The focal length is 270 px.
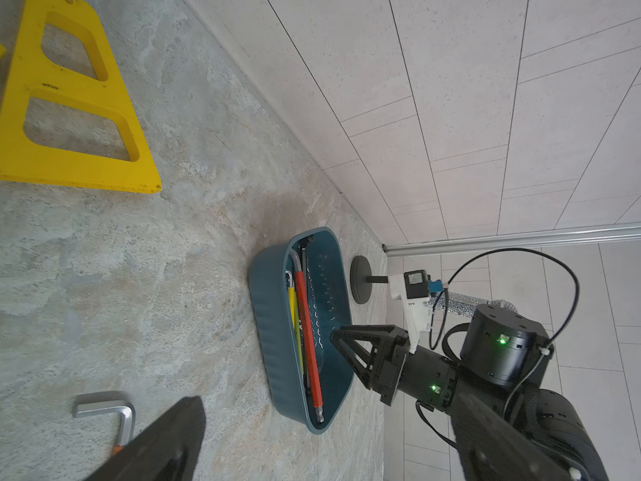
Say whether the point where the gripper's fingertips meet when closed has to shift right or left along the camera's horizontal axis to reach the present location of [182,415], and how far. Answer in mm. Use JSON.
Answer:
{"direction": "left", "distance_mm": 45}

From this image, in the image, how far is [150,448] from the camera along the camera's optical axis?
67mm

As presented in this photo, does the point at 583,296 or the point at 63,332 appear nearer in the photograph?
the point at 63,332

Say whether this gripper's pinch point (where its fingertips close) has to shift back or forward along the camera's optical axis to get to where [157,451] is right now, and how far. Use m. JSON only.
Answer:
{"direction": "back", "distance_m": 0.025}

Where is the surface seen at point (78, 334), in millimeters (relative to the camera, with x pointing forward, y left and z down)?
(193, 170, 62)

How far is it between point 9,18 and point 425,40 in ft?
1.176

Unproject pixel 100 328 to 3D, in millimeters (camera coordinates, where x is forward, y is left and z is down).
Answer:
(204, 164, 62)

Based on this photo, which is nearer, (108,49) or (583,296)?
(108,49)

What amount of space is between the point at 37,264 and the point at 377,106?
41.3 cm

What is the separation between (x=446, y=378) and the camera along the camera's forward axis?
294mm

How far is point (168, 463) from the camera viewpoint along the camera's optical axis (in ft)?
0.239

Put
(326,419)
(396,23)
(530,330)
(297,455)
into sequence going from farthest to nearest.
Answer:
1. (297,455)
2. (326,419)
3. (396,23)
4. (530,330)

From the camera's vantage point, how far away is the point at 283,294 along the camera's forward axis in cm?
29.9

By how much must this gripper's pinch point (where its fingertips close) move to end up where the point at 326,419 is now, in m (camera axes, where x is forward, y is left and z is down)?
(0.261, -0.005, 0.172)

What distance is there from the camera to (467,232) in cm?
76.4

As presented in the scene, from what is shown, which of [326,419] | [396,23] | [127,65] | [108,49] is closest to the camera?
[108,49]

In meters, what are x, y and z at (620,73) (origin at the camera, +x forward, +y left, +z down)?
(0.326, -0.370, -0.192)

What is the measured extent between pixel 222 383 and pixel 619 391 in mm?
855

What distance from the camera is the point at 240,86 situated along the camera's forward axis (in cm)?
35.9

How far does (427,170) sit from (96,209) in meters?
0.519

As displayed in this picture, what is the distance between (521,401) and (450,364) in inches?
2.83

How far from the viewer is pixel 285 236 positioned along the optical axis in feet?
1.353

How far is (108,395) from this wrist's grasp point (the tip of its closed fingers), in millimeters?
205

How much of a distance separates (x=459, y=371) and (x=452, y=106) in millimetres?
345

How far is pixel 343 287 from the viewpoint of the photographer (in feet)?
1.450

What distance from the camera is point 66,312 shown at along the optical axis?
190 mm

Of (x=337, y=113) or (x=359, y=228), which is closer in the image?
(x=337, y=113)
